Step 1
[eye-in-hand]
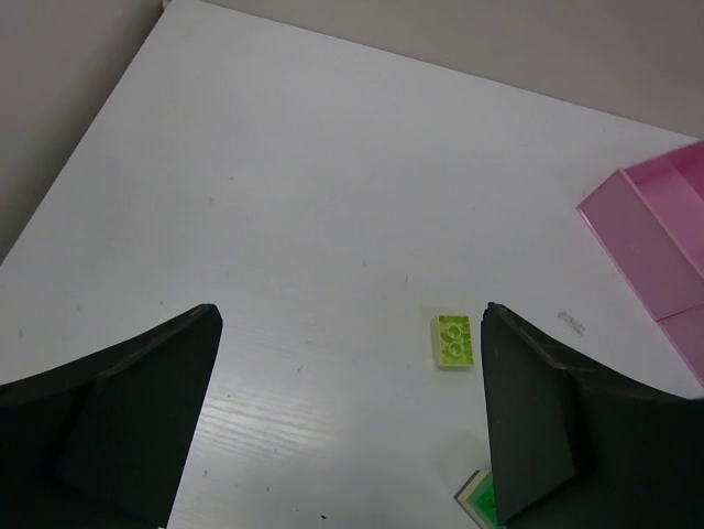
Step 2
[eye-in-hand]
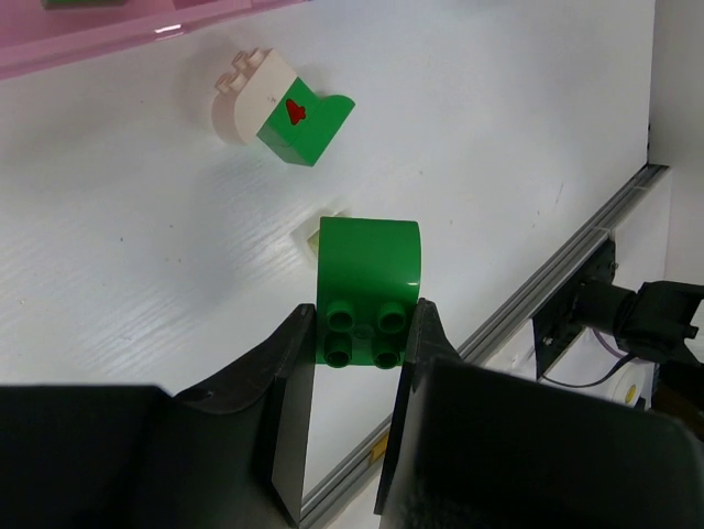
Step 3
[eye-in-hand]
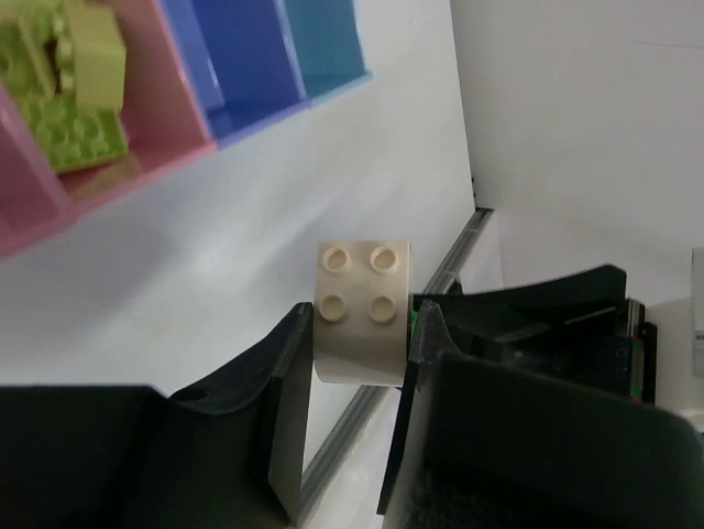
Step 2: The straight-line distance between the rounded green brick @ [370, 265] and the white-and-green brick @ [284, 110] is 0.137 meters.
